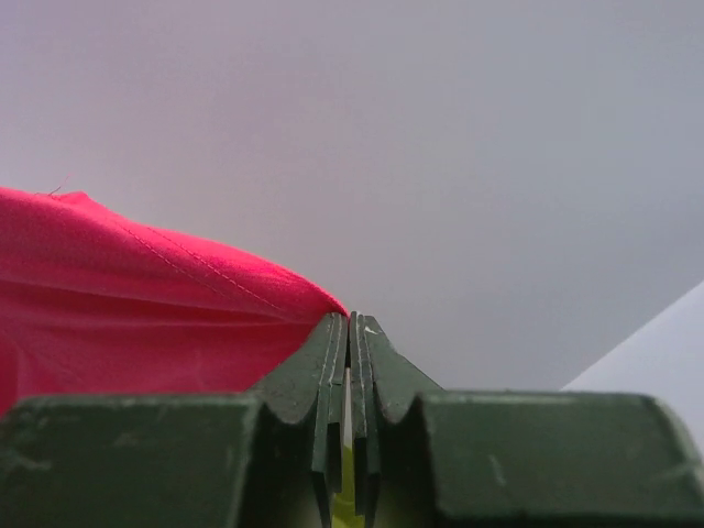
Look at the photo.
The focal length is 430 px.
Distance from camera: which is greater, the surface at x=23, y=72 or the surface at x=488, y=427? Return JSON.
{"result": "surface at x=23, y=72"}
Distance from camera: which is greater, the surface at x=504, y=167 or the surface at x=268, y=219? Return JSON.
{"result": "surface at x=268, y=219"}
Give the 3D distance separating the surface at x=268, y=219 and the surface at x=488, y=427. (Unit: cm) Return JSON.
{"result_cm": 62}
